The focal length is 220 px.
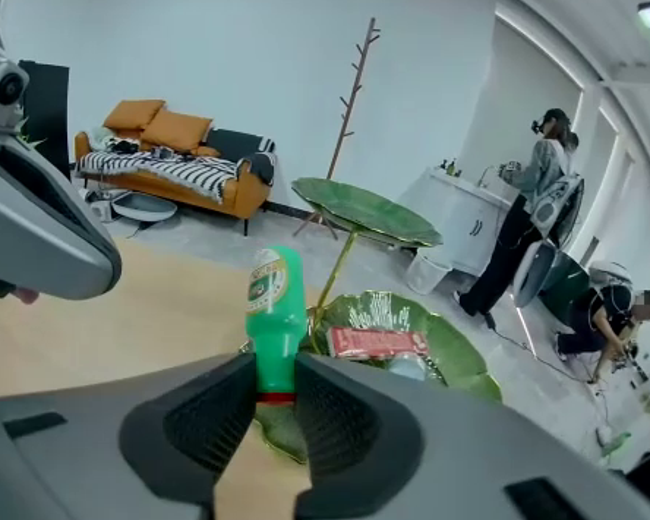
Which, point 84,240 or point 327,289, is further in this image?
point 327,289

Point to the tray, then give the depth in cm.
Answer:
(463,368), 21.7 cm

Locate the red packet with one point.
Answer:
[376,342]

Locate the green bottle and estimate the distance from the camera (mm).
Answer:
(275, 299), 112 mm

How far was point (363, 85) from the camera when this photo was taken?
1.54m

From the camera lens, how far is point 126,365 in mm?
218

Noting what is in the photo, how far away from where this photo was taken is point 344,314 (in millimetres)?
215

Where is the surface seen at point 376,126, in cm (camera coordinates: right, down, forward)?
(47.5, -110.5, 170.7)

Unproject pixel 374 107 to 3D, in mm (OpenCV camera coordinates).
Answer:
(454, -1243, 1629)

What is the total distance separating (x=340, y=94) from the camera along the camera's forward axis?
61.82 inches

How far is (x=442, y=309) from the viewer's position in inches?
60.04

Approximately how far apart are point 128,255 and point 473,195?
1.97 metres

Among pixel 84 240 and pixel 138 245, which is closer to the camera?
pixel 84 240

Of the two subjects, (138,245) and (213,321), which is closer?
(213,321)

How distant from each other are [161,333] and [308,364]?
31.9 centimetres

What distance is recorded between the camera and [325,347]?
7.00 inches

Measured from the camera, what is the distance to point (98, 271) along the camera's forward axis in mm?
61

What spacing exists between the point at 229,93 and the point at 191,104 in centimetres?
39.4

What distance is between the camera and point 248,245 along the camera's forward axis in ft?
4.73

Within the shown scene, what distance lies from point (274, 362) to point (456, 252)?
6.450ft
